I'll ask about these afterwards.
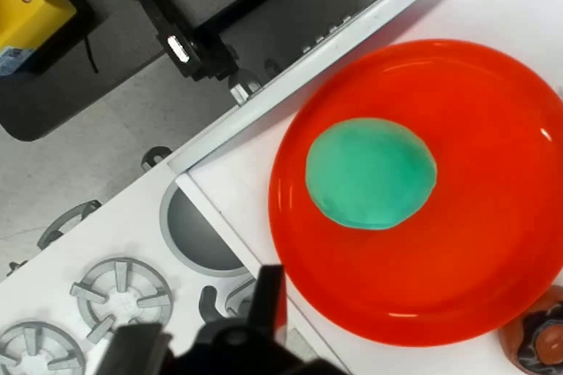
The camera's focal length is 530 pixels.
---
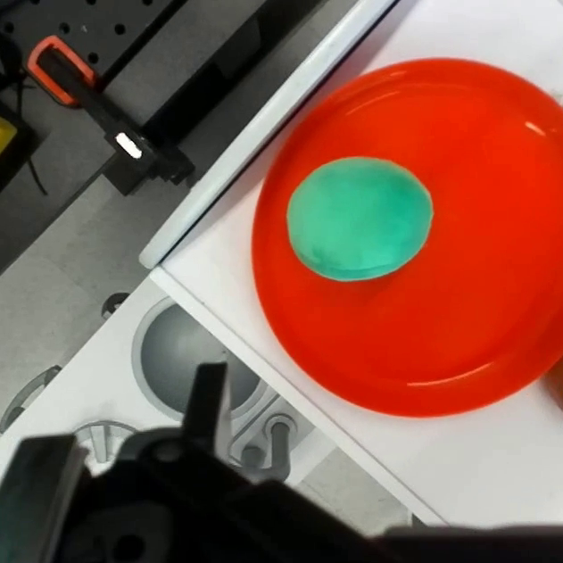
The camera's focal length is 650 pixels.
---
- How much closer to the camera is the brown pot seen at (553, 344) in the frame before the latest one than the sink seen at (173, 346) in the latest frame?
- 449 millimeters
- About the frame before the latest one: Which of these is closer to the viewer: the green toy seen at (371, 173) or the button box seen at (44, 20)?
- the green toy
